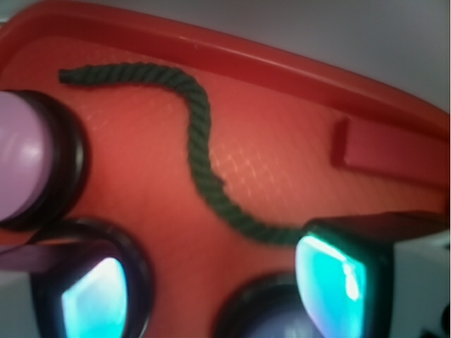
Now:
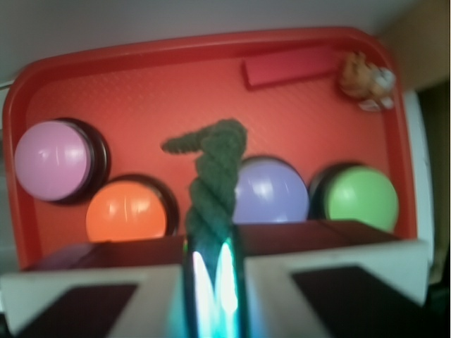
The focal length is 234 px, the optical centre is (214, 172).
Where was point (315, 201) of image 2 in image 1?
out of view
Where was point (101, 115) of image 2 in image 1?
[100, 112]
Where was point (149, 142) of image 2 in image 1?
[153, 182]
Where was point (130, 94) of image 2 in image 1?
[156, 98]
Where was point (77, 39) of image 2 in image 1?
out of view
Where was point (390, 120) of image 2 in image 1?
out of view
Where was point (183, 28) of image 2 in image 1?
[279, 33]
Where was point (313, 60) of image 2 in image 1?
[442, 163]
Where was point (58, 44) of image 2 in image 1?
out of view
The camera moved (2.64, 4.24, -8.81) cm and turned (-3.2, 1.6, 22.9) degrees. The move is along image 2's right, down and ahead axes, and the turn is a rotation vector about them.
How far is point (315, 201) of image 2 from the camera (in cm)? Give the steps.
Match in image 1: out of view, so can't triangulate
Depth by eye ≈ 21.5 cm
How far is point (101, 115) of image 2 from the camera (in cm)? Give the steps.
Match in image 1: (100, 112)
Lens distortion: small
With the camera's turn undone = (100, 112) rotated by (3.2, -1.6, -22.9) degrees = (73, 149)
Disparity in y = 149 - 115 = 34 px
Pixels from centre = 149 - 172 = -23 px
Depth = (focal length × move down - pixels from centre × move ahead) / disparity = (234 × 4.24 - (-23) × (-8.81)) / 34 = (992.16 - 202.63) / 34 = 789.53 / 34 = 23.2 cm
